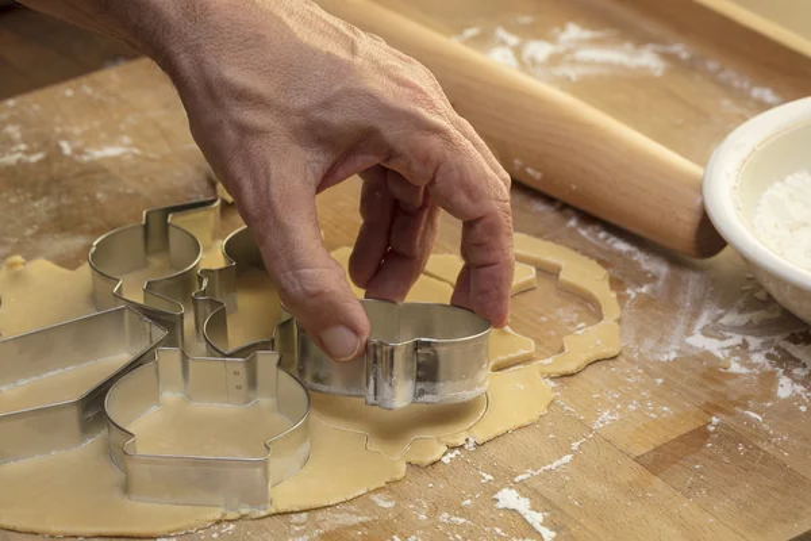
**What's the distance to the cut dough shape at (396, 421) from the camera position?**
Approx. 52.2 centimeters

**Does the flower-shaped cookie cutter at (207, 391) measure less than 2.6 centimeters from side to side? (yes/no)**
No

